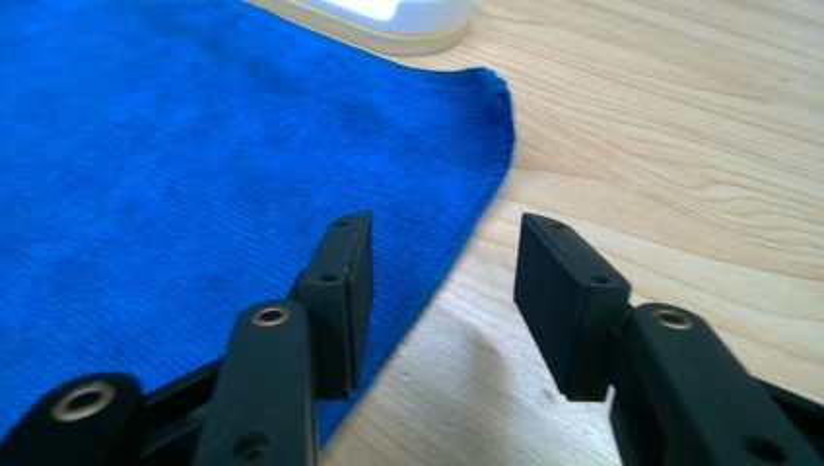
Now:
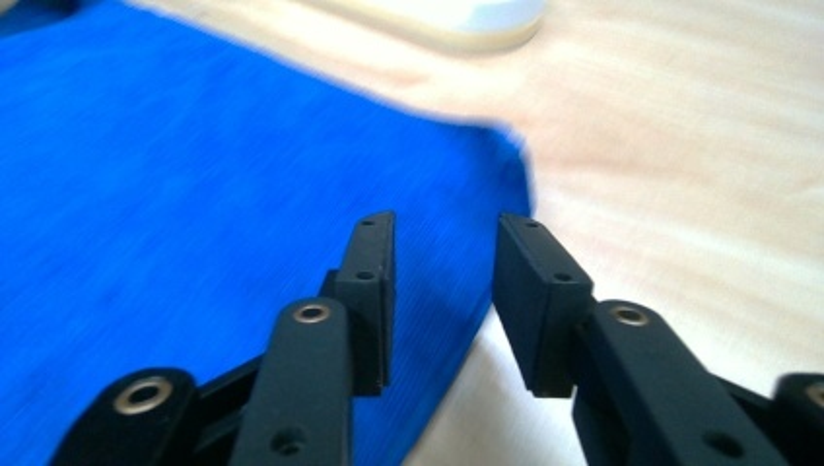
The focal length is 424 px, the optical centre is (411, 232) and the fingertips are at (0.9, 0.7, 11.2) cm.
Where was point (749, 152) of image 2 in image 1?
[657, 156]
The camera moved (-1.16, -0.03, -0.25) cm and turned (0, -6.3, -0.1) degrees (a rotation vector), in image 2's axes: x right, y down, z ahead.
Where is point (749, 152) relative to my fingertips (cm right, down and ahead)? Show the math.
Match in image 1: (657, 156)
Lens distortion: small
With the camera's turn undone = (657, 156) rotated by (0, 6.3, 0.1) degrees = (724, 151)
Disparity in x = 724 − 749 = -25 px
Pixels from centre = 724 − 411 = 313 px
Depth = (focal length × move right − pixels from centre × move ahead) ÷ disparity = (424 × (-1.16) − 313 × (-0.25)) ÷ (-25) = (-491.84 − (-78.25)) ÷ (-25) = -413.59 ÷ (-25) = 16.5 cm
Right of the camera ≈ 13.3 cm
Down from the camera ≈ -3.2 cm
Offset = (right, down, depth) − fingertips = (13.3, -3.2, 16.5) − (0.9, 0.7, 11.2) = (12.4, -3.9, 5.3) cm
Between the fingers? no
